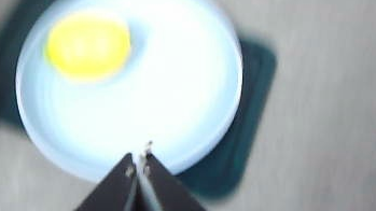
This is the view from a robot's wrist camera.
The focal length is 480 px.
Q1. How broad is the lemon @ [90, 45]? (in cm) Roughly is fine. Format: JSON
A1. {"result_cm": 7}

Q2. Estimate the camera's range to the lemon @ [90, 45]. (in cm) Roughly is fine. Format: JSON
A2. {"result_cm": 41}

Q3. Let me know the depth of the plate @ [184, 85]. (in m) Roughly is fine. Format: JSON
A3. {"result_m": 0.44}

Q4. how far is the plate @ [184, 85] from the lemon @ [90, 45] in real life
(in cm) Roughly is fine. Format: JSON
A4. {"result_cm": 9}

